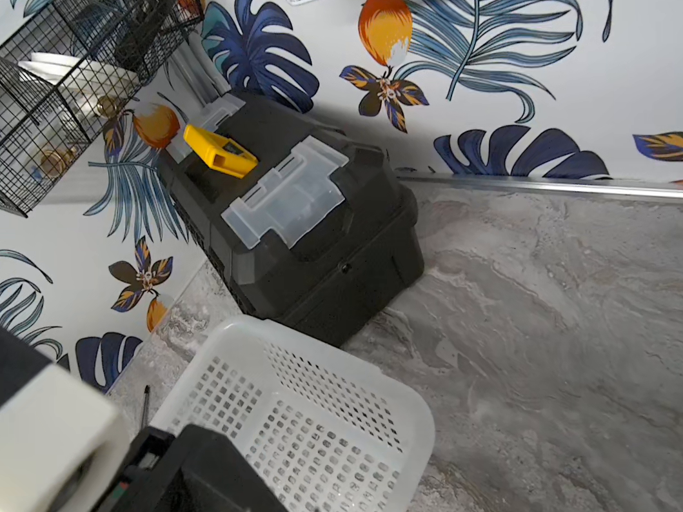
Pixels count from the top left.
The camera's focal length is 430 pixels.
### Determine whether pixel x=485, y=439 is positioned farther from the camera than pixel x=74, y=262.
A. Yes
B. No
B. No

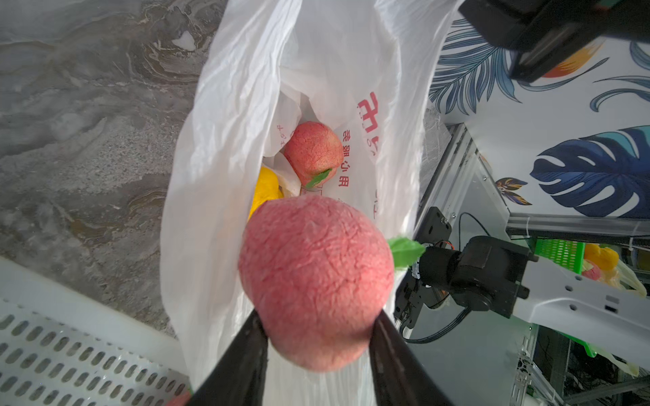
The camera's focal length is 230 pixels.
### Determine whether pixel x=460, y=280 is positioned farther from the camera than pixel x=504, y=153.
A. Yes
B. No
B. No

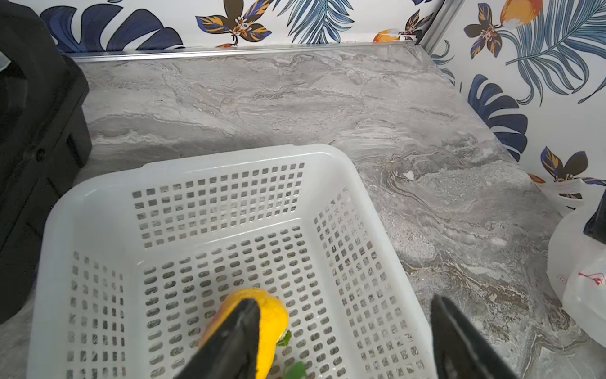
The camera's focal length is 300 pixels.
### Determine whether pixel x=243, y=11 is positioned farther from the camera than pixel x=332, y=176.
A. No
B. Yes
B. Yes

